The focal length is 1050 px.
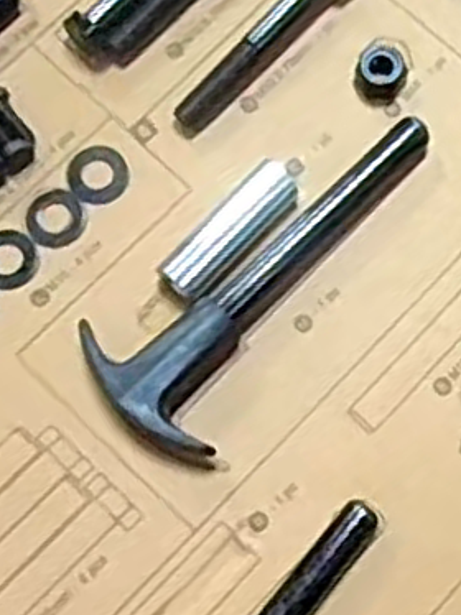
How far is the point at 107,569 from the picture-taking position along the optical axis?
31.5cm

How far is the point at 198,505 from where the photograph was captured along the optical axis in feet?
1.040

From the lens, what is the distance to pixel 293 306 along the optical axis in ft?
1.087

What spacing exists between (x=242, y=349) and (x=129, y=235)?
0.054 m

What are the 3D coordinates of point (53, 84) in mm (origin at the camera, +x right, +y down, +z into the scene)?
(-59, -74, 359)

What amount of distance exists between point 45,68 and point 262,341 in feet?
0.395

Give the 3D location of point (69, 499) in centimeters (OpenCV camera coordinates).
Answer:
(-4.8, 5.8, 32.0)

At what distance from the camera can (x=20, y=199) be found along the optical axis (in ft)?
1.145

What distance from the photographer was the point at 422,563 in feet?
1.009

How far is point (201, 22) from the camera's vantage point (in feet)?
1.189

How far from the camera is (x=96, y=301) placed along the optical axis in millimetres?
339

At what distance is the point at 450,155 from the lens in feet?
1.116

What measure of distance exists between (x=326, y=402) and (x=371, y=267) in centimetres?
4.6

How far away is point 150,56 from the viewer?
36.0 cm

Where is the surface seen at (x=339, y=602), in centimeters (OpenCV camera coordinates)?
(3.2, 8.7, 30.6)

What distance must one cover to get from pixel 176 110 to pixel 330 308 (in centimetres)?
8.5

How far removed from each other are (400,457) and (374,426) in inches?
0.49

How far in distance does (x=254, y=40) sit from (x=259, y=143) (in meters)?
0.038
